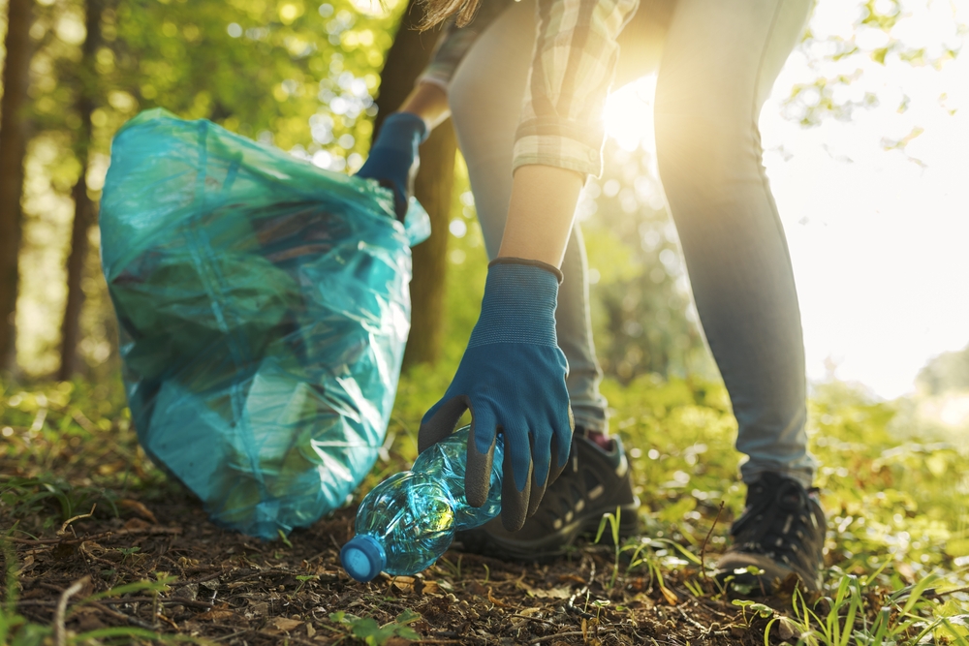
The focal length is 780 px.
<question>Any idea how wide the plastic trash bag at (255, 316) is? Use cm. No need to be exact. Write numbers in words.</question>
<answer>forty-four centimetres</answer>
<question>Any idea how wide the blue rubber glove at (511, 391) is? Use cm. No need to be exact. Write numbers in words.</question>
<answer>ten centimetres</answer>
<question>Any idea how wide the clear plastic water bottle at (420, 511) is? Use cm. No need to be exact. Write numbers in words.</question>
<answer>eight centimetres</answer>
